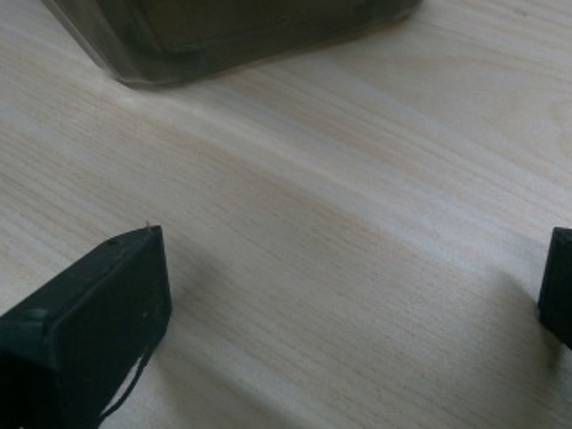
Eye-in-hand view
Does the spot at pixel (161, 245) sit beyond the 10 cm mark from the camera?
No.
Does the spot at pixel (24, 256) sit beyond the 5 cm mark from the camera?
Yes.
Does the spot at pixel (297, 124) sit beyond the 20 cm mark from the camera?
No.
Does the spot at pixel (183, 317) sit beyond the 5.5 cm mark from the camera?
Yes.
